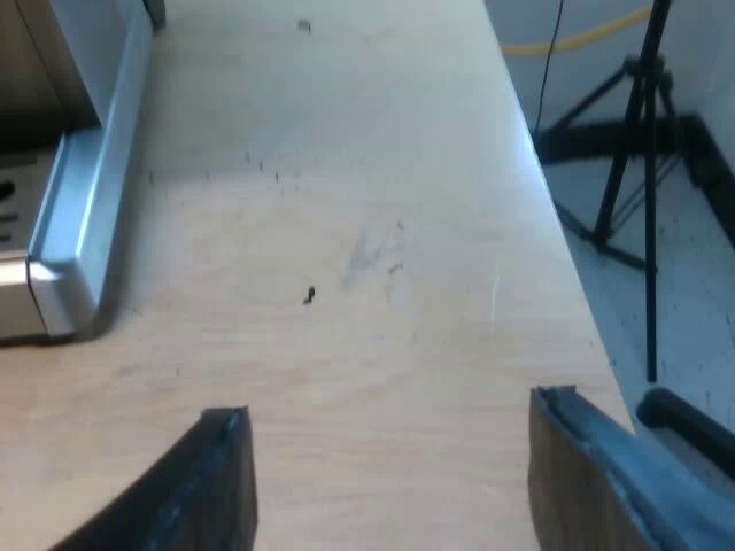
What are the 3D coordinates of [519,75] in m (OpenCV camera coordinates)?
(0.265, -0.399, 1.318)

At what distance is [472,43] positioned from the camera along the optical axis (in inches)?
23.05

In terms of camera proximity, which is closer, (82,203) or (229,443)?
(229,443)

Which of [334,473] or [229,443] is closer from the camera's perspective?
[229,443]

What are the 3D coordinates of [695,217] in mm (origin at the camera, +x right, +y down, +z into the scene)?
(660, -147, 1471)

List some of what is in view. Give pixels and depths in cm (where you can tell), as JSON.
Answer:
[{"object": "black tripod", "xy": [643, 172]}, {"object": "yellow cable", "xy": [589, 38]}, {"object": "machine", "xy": [80, 230], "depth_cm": 39.8}, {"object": "table", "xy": [346, 172], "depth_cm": 49.4}]

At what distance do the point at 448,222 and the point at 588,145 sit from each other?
1.205 metres

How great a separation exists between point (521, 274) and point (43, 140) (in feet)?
1.014

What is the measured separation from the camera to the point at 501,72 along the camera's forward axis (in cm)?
55.8

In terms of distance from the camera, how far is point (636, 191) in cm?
144.0

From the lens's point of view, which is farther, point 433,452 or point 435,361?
point 435,361

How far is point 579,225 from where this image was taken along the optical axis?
141.5 centimetres

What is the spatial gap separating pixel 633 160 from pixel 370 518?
1.245 m

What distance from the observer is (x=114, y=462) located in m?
0.364

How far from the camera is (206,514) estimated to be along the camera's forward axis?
0.096 meters

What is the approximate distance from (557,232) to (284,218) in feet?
0.587

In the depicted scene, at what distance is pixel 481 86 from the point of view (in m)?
0.548

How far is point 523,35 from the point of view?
124.0 cm
